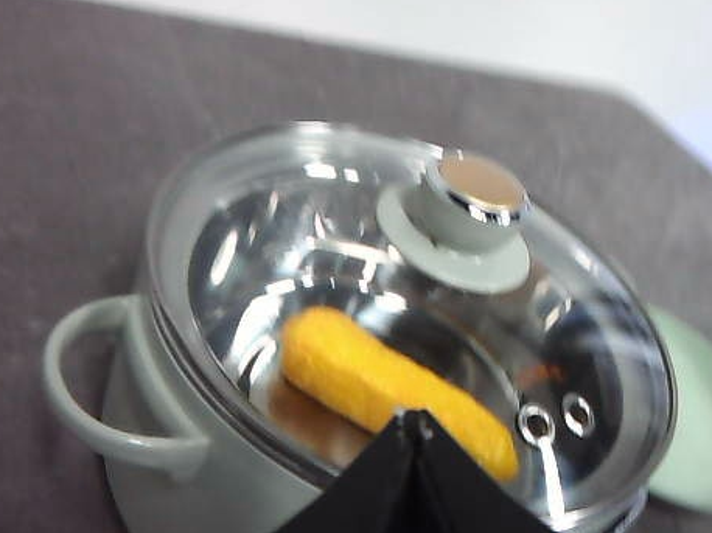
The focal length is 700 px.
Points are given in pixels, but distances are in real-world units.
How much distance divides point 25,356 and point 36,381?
0.69 inches

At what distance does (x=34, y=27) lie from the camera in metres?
0.634

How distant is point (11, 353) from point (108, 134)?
22.3 centimetres

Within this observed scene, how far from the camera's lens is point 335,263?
0.396 meters

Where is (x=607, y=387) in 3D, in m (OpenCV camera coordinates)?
(0.123, 0.059, 0.336)

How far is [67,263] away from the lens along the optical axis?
44.2 centimetres

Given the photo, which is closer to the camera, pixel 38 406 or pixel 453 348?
pixel 38 406

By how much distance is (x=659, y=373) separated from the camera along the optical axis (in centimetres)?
32.5

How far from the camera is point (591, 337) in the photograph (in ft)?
1.179

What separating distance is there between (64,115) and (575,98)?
68.1cm

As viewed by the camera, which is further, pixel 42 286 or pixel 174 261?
pixel 42 286

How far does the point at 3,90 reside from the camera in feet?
1.809

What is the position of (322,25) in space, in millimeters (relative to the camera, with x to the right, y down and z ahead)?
(-37, -275, 824)

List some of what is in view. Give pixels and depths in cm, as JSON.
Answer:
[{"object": "corn", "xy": [384, 389], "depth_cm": 33.7}]

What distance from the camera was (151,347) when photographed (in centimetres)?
25.6

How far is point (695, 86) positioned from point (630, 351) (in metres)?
0.964

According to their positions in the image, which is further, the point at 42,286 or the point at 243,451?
the point at 42,286

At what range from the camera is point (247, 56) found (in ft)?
2.390
